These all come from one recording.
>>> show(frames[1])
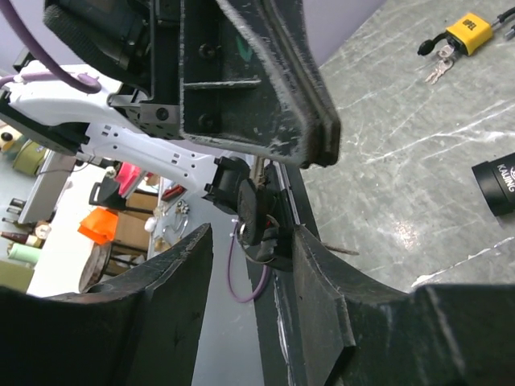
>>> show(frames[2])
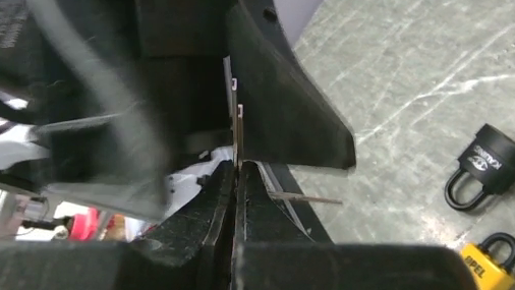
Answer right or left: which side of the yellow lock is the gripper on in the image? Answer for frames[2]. left
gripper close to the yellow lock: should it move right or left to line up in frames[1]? right
